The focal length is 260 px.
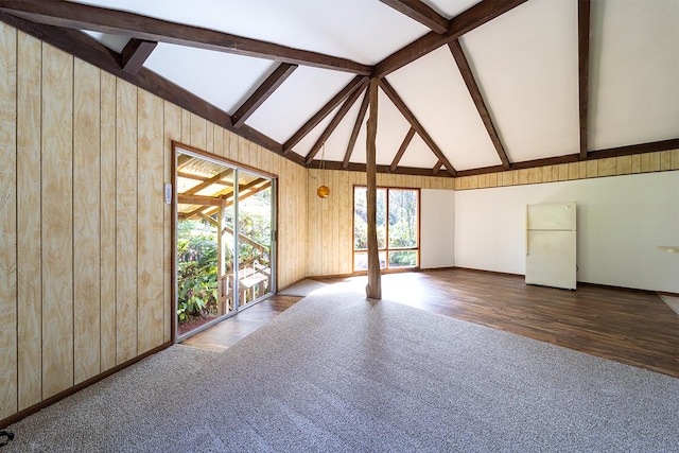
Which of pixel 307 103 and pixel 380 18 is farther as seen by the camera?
pixel 307 103

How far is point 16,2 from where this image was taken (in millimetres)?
1567

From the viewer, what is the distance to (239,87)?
10.6 ft

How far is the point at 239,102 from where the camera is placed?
348 centimetres

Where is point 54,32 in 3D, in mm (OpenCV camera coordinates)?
(-1919, -1308, 1783)

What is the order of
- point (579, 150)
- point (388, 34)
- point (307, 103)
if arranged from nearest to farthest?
point (388, 34) < point (307, 103) < point (579, 150)

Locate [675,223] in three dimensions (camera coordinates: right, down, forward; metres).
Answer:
(5.41, -0.05, 4.27)

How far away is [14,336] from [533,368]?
3.66 metres

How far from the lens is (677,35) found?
299 centimetres

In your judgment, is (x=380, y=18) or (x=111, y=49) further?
(x=380, y=18)

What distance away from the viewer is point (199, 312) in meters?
3.19

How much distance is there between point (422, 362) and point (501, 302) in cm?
246

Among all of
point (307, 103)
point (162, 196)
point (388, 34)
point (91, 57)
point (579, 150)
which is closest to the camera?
point (91, 57)

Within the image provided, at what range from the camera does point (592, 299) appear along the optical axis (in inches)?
165

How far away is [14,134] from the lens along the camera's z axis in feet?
5.29

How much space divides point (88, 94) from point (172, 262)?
1.53 meters

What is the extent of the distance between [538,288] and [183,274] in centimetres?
588

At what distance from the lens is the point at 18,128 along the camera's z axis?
1.63m

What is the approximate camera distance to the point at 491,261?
638cm

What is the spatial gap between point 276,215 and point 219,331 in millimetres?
2260

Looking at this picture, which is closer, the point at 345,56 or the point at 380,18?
the point at 380,18

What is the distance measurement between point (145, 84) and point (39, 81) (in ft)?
2.53

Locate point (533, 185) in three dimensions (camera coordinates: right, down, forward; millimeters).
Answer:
(4212, -900, 5758)
